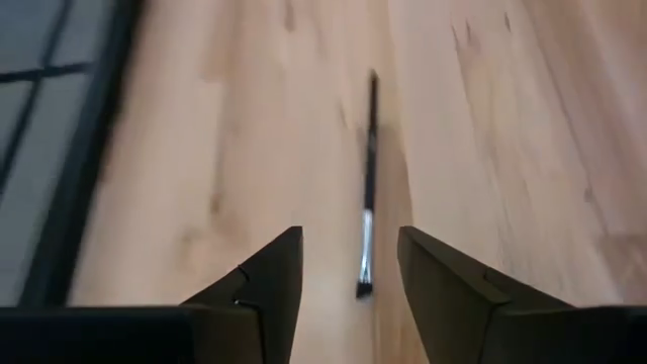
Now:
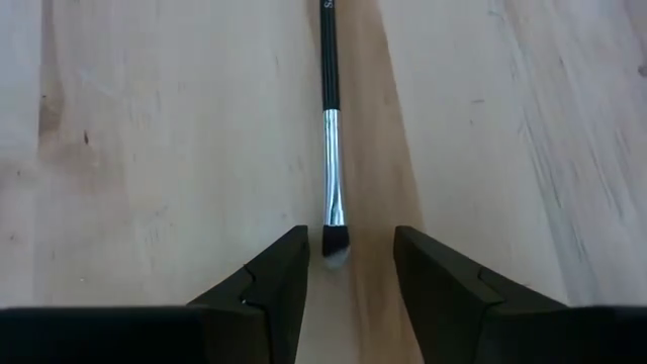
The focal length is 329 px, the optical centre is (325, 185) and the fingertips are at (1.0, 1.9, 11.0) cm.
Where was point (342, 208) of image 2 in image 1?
[369, 269]
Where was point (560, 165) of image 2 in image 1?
[519, 256]
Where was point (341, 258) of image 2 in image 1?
[366, 300]
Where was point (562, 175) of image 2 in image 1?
[520, 263]
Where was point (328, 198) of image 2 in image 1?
[362, 262]
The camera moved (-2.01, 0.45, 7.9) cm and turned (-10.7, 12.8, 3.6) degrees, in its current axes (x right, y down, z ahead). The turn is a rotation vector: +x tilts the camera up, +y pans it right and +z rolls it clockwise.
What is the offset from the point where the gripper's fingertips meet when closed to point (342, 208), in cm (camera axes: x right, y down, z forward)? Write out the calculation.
In image 1: (369, 269)
Lens distortion: small
Corrected for the turn = (369, 269) rotated by (10.7, -12.8, -3.6) degrees = (298, 205)
Disparity in x = 298 - 342 = -44 px
Pixels from centre = 298 - 325 = -27 px
Depth = (focal length * move right - pixels from centre * move ahead) / disparity = (329 * (-2.01) - (-27) * 7.9) / (-44) = (-661.29 - (-213.3)) / (-44) = -447.99 / (-44) = 10.2 cm
Right of the camera = (x - centre x) * depth / focal length = (342 - 325) * 10.2 / 329 = 0.5 cm
Down from the camera = (y - centre y) * depth / focal length = (208 - 185) * 10.2 / 329 = 0.7 cm
From the fingertips = (right, down, depth) - fingertips = (0.5, 0.7, 10.2) - (1.0, 1.9, 11.0) = (-0.5, -1.2, -0.8) cm
Between the fingers? maybe
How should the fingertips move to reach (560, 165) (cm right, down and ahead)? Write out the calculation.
In image 1: (519, 256)
Lens distortion: small
Corrected for the turn = (519, 256) rotated by (10.7, -12.8, -3.6) degrees = (429, 181)
Disparity in x = 429 - 560 = -131 px
Pixels from centre = 429 - 325 = 104 px
Depth = (focal length * move right - pixels from centre * move ahead) / disparity = (329 * (-2.01) - 104 * 7.9) / (-131) = (-661.29 - 821.6) / (-131) = -1482.89 / (-131) = 11.3 cm
Right of the camera = (x - centre x) * depth / focal length = (560 - 325) * 11.3 / 329 = 8.1 cm
Down from the camera = (y - centre y) * depth / focal length = (165 - 185) * 11.3 / 329 = -0.7 cm
From the fingertips = (right, down, depth) - fingertips = (8.1, -0.7, 11.3) - (1.0, 1.9, 11.0) = (7.1, -2.6, 0.3) cm
Between the fingers? no
